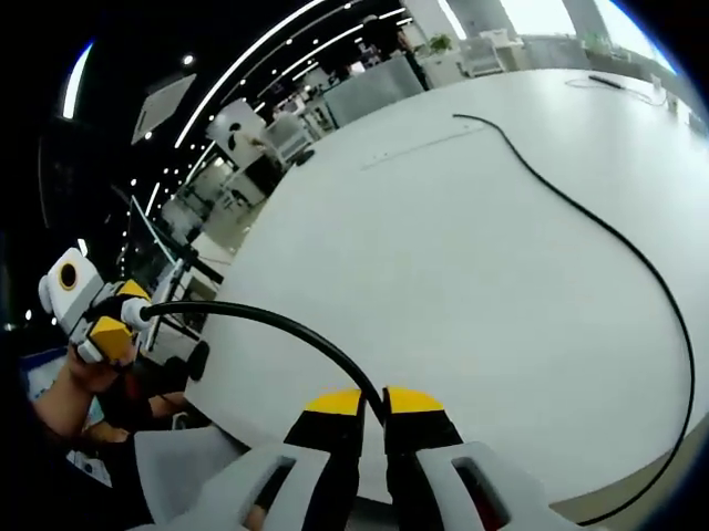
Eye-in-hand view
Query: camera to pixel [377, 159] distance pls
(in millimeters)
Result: It's 508 millimeters away.
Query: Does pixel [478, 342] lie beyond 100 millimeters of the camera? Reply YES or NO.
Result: YES.
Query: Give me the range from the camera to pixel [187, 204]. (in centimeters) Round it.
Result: About 401 centimeters.
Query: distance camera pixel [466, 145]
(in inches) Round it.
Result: It's about 14 inches away.
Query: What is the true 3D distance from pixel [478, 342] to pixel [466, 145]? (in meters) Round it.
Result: About 0.36 meters apart.
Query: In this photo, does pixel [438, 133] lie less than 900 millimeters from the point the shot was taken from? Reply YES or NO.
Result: YES.
